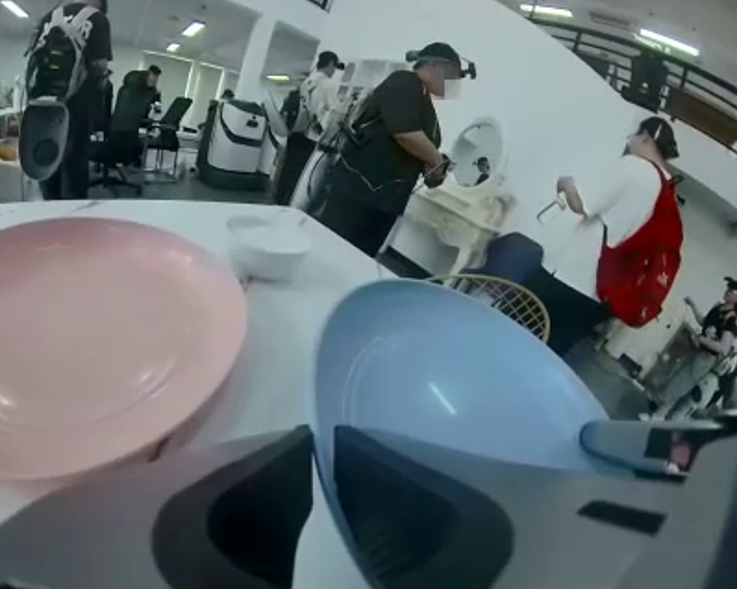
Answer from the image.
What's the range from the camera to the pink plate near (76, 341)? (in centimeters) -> Approx. 12.8 cm.
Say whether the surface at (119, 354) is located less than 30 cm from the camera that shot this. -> Yes.
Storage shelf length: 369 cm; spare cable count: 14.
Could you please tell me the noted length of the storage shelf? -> 369 cm
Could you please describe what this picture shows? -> A gripper's dark-tipped fingers are at a blue plate beside a pink plate on a white table, while several people wearing backpacks stand in a bright indoor space behind it.
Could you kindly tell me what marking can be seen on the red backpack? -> It has a small white marking near the bottom.
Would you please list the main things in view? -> There are a pink plate, a blue plate, a small white dish, a white table, gripper fingers, office chairs, an oval mirror and several people with backpacks.
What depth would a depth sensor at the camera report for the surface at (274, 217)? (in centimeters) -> Approx. 48.4 cm.
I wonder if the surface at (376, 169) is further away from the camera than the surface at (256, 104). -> No.
